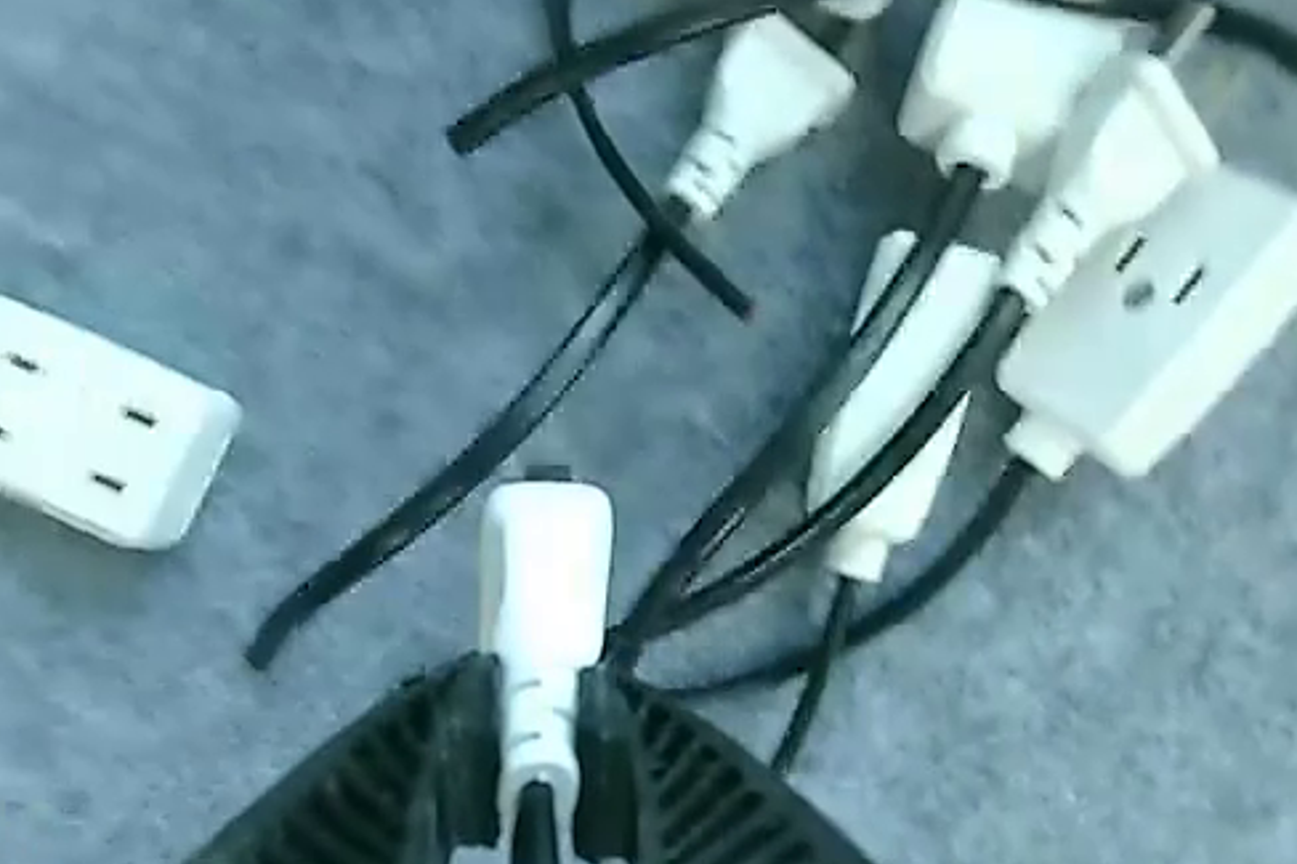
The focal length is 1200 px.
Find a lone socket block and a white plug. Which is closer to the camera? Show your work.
Lone socket block: at (65, 413), depth ≈ 20.2 cm
White plug: at (546, 570), depth ≈ 13.4 cm
Comparison: 13.4 < 20.2
Closer to the camera: white plug
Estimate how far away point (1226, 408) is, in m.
0.227
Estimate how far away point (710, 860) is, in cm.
9.9
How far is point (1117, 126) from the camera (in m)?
0.195
